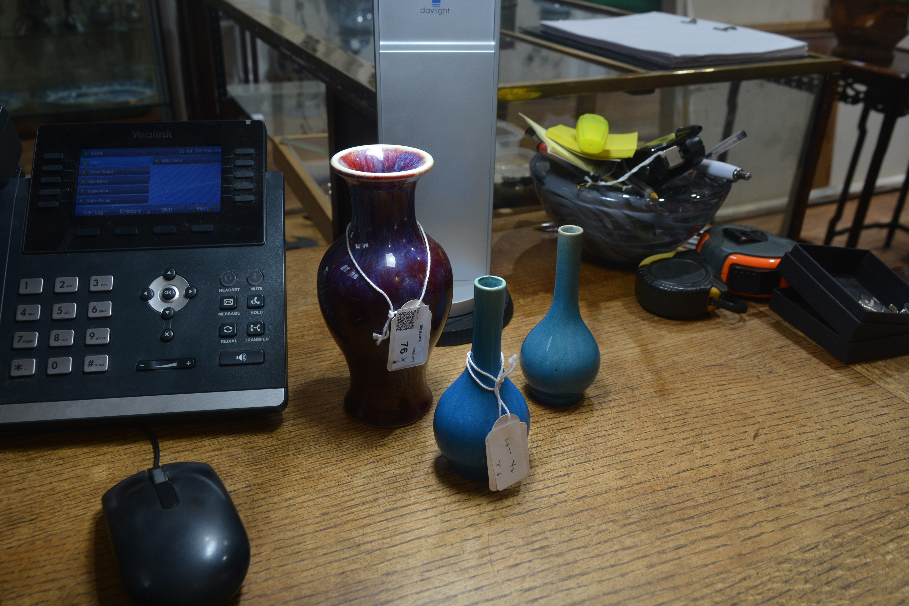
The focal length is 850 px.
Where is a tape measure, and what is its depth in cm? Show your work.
Position in the image: (682, 286)
Endpoints: (637, 276), (747, 306)
Size in pixels = √((747 − 637)² + (306 − 276)²) = 114 px
Actual size ≈ 8.4 cm
Distance from the camera = focal length × actual size ÷ size in pixels = 850 × 8.4 ÷ 114 = 62.6 cm
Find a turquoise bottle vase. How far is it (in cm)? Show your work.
Position in the image: (471, 398)
Endpoints: (464, 476), (496, 277)
Size in pixels = √((496 − 464)² + (476 − 277)²) = 202 px
Actual size ≈ 10.5 cm
Distance from the camera = focal length × actual size ÷ size in pixels = 850 × 10.5 ÷ 202 = 44.2 cm
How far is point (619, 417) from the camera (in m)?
0.517
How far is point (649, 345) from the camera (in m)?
0.593
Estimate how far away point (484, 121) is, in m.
0.552
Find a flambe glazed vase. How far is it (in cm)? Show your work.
Position in the image: (390, 273)
Endpoints: (382, 145), (382, 426)
Size in pixels = 426 − 145 = 281 px
Actual size ≈ 15.4 cm
Distance from the camera = focal length × actual size ÷ size in pixels = 850 × 15.4 ÷ 281 = 46.6 cm
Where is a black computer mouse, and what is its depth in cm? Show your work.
Position in the image: (177, 536)
Endpoints: (132, 476), (225, 601)
Size in pixels = √((225 − 132)² + (601 − 476)²) = 156 px
Actual size ≈ 7.1 cm
Distance from the camera = focal length × actual size ÷ size in pixels = 850 × 7.1 ÷ 156 = 38.7 cm
